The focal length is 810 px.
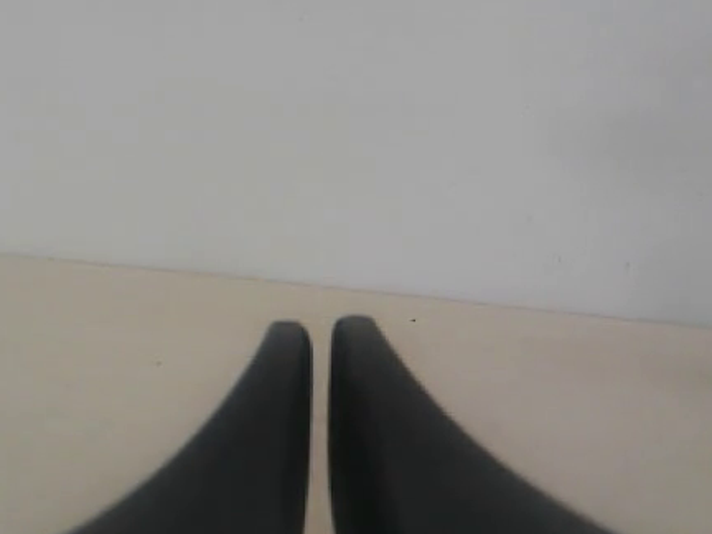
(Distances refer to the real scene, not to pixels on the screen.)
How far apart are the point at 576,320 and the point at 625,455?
0.185m

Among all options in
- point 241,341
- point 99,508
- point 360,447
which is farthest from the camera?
point 241,341

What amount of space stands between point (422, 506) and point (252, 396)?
28 millimetres

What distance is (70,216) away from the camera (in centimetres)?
72.0

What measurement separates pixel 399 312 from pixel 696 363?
0.224m

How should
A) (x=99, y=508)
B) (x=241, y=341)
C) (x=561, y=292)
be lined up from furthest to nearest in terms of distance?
(x=561, y=292) → (x=241, y=341) → (x=99, y=508)

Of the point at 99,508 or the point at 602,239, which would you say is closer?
the point at 99,508

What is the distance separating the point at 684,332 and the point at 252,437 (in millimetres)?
653

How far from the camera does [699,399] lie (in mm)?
578

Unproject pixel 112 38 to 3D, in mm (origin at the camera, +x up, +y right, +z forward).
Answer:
(186, -199, 645)

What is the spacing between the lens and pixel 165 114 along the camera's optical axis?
66.6cm

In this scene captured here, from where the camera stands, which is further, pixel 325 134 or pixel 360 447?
pixel 325 134

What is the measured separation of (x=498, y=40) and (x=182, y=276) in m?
0.339

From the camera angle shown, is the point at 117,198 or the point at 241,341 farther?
the point at 117,198

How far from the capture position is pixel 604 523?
45.7cm

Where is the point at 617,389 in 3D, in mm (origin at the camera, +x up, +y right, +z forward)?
(-84, 180, 584)

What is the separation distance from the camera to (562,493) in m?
0.477

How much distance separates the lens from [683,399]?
57.7 centimetres

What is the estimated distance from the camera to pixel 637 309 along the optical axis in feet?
2.249

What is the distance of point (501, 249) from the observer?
0.679 metres

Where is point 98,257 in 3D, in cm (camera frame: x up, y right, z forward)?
(0.8, -23.5, 73.4)

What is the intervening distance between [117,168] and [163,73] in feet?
0.322

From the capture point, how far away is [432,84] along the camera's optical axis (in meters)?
0.627
